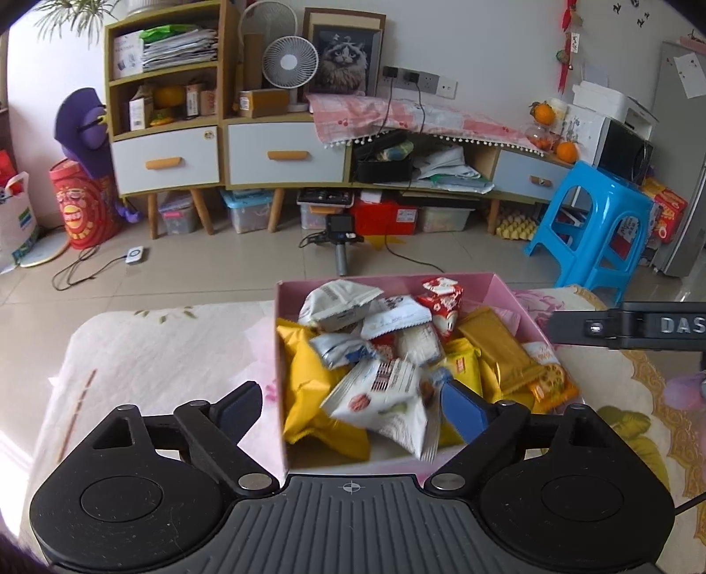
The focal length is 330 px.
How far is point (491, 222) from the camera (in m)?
1.24
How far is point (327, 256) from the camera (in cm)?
101.9
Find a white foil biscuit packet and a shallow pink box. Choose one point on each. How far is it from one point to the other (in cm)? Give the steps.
White foil biscuit packet: pixel (339, 303), depth: about 27.1 cm
Shallow pink box: pixel (309, 457), depth: about 20.6 cm
Difference in the image plane: about 10.5 cm
Depth difference = 27.1 - 20.6 = 6.5 cm
Total distance = sqrt(difference in the image plane^2 + depth difference^2) = sqrt(10.5^2 + 6.5^2) = 12.3 cm
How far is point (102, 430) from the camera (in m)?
0.07
